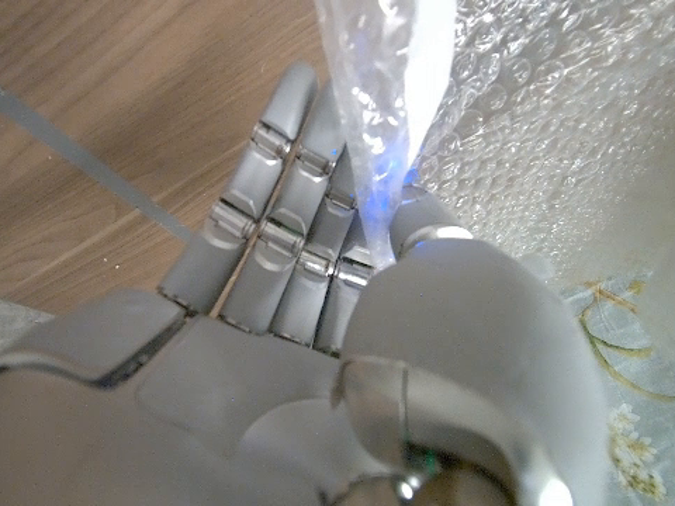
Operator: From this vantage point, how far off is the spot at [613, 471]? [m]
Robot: approx. 0.371 m
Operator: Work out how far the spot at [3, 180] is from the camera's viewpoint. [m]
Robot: approx. 0.244 m
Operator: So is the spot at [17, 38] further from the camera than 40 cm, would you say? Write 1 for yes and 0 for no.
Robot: 0
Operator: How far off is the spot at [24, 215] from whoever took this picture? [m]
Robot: approx. 0.272 m
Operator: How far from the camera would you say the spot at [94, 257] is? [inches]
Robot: approx. 13.2 in
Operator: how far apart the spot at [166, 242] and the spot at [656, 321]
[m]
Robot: approx. 0.589 m
